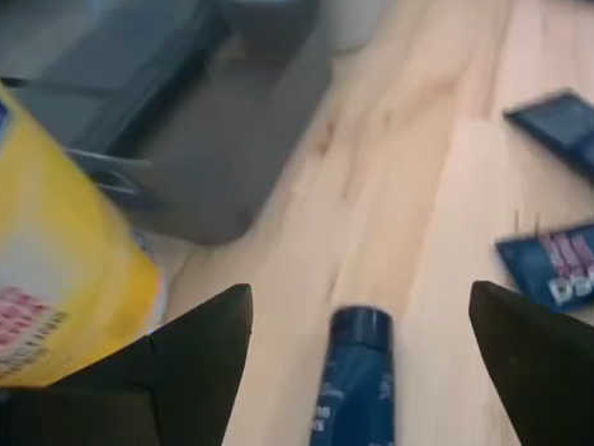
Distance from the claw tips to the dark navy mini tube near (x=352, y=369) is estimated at 0.065 m.
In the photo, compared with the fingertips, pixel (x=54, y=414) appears lower.
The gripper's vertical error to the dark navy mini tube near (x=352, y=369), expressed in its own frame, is 0.054 m down.
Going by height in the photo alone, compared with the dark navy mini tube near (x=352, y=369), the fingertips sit higher.
